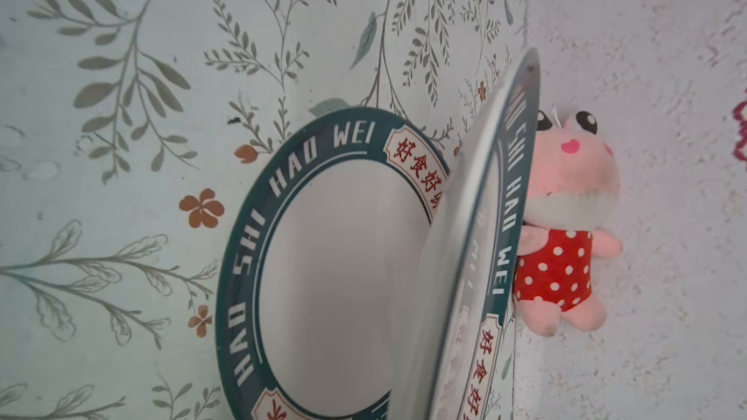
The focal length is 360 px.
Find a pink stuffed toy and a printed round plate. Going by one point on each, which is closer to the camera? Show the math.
Pink stuffed toy: at (574, 176), depth ≈ 31.7 cm
Printed round plate: at (294, 357), depth ≈ 16.9 cm
Comparison: 16.9 < 31.7
Closer: printed round plate
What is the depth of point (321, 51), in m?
0.196
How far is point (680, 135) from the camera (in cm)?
33.8
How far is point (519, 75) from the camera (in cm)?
8.9
